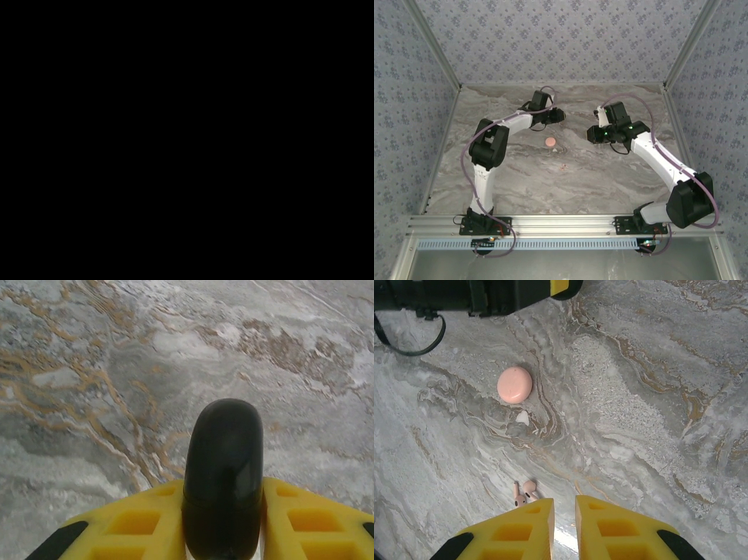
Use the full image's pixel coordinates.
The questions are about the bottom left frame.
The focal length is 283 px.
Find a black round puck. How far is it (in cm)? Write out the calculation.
Pixel: (224, 459)
Opposite edges: (184, 477), (261, 481)
Apparent size = √((261 - 184)² + (481 - 477)²) = 77 px
Real size ≈ 1.9 cm
Depth = focal length · real size / apparent size = 283 · 1.9 / 77 = 7.0 cm
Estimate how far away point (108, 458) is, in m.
0.126
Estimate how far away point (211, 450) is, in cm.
6.8
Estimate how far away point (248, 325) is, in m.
0.182
